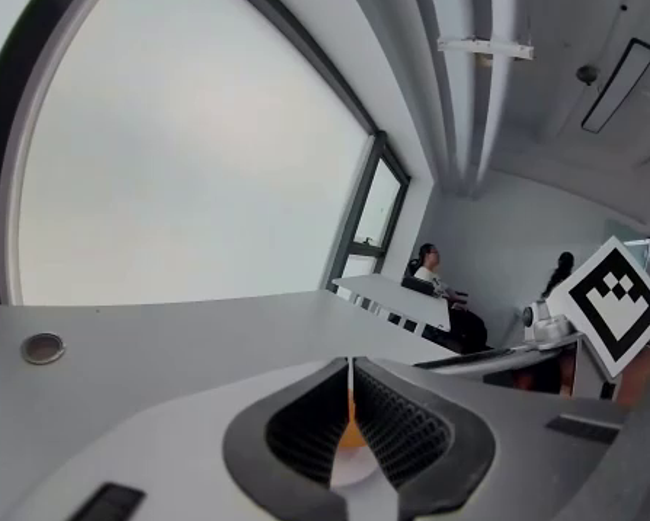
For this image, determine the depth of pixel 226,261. Approx. 90.5 centimetres.
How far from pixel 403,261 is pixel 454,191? Approx. 141.9 centimetres.
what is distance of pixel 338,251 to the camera Approx. 151.6 centimetres.
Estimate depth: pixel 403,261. Approx. 212.2 centimetres.
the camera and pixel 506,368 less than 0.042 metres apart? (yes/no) No.
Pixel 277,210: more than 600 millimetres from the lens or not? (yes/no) Yes.
